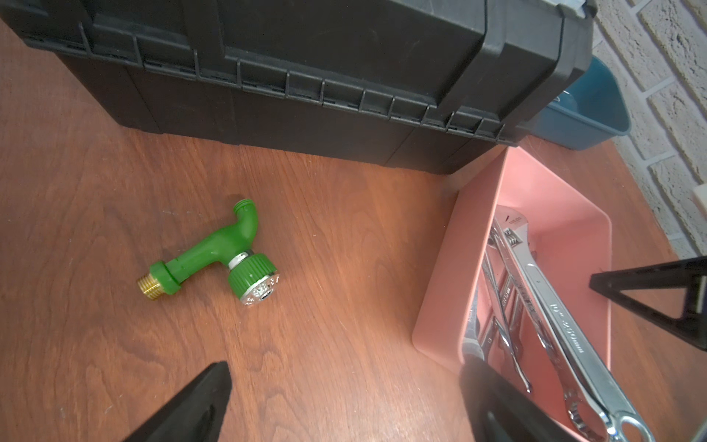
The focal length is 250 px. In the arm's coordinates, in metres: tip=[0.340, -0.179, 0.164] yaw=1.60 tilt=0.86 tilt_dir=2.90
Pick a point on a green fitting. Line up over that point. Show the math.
Green fitting: pixel (254, 277)
Going straight down, the gripper lands at: (301, 338)
Gap right in the picture ≈ -0.046 m
Gap up in the picture ≈ 0.046 m
Picture right, in the arm's axes = (cos(yaw), sin(yaw)) = (cos(1.60), sin(1.60)) = (-0.029, 1.000)
Picture up, in the arm's axes = (-sin(yaw), cos(yaw)) = (-1.000, -0.029)
Move = gap right * picture right + gap up * picture up = -0.046 * (-0.029, 1.000) + 0.046 * (-1.000, -0.029) = (-0.045, -0.047) m
Goal = tip + move = (0.340, -0.179) + (-0.045, -0.047) = (0.295, -0.226) m
Length of the move = sqrt((-0.045)^2 + (-0.047)^2) = 0.065 m
Lined up already (within 0.02 m)? 0.065 >= 0.02, so no
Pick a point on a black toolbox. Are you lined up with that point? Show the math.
Black toolbox: pixel (401, 83)
Going straight down, the gripper lands at: (301, 338)
Gap right in the picture ≈ 0.052 m
Gap up in the picture ≈ 0.183 m
Picture right, in the arm's axes = (cos(yaw), sin(yaw)) = (cos(1.60), sin(1.60)) = (-0.029, 1.000)
Picture up, in the arm's axes = (-sin(yaw), cos(yaw)) = (-1.000, -0.029)
Move = gap right * picture right + gap up * picture up = 0.052 * (-0.029, 1.000) + 0.183 * (-1.000, -0.029) = (-0.185, 0.047) m
Goal = tip + move = (0.340, -0.179) + (-0.185, 0.047) = (0.155, -0.132) m
Length of the move = sqrt((-0.185)^2 + 0.047^2) = 0.191 m
Lined up (within 0.02 m)? 0.191 >= 0.02, so no
